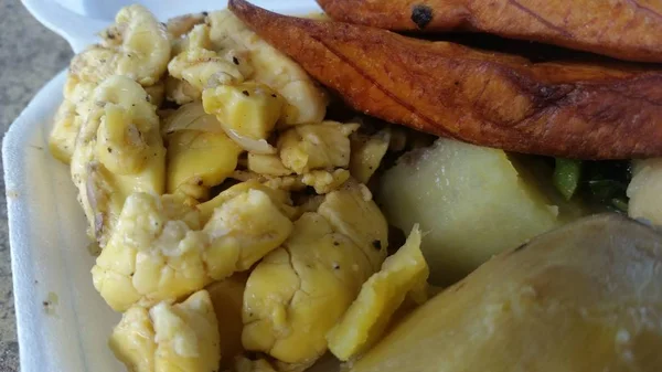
The longest measurement of the yellow food chunk @ column 182, row 246 is around 43 millimetres.
Side to side, the width of the yellow ackee fruit @ column 302, row 291 is about 21 millimetres.
The real width of the food portion @ column 466, row 205 is roughly 33 millimetres.
The estimated width of the yellow food chunk @ column 182, row 246 is 20 millimetres.
The yellow food chunk @ column 182, row 246 lies at a distance from the food portion @ column 466, row 205 of about 70 millimetres.
The camera's distance to the yellow food chunk @ column 182, row 246 comes out to 216 millimetres.
